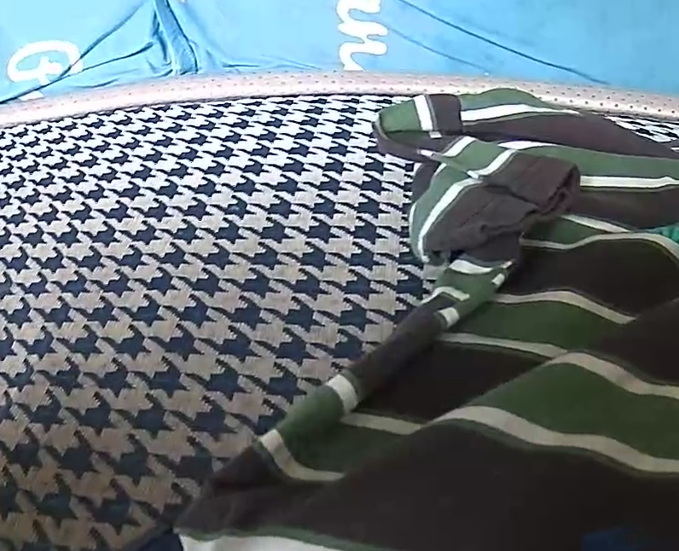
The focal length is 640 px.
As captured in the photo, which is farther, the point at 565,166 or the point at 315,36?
the point at 315,36

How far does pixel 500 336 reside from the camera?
25.2cm

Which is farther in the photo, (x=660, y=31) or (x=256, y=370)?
(x=660, y=31)

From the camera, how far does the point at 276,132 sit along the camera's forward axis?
0.437 meters

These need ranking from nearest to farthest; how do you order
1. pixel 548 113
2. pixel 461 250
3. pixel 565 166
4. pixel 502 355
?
pixel 502 355
pixel 461 250
pixel 565 166
pixel 548 113

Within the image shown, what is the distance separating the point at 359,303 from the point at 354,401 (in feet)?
0.249

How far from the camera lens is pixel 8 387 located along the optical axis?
0.848 ft

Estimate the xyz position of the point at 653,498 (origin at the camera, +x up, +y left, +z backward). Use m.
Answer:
(-0.071, -0.104, -0.181)

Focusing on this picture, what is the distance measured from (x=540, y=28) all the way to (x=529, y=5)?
0.022 m

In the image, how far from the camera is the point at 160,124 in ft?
1.522

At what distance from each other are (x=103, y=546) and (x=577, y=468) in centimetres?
16.0

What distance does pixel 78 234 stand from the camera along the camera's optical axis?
0.355 m

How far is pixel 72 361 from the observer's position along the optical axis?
271mm

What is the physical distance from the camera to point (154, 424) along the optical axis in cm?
23.7

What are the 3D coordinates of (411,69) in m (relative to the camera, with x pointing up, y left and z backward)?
(0.175, -0.057, -0.516)

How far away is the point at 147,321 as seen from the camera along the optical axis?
28.9cm

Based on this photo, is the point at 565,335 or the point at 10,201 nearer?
the point at 565,335

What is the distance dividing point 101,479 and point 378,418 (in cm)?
10.5

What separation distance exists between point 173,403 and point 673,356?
0.200m

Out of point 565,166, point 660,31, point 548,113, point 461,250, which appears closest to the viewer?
point 461,250

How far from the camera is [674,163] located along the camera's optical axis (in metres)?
0.361

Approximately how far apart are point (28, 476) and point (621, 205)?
32.4 cm

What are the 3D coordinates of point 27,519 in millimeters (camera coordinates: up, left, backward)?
(-83, 115, -199)
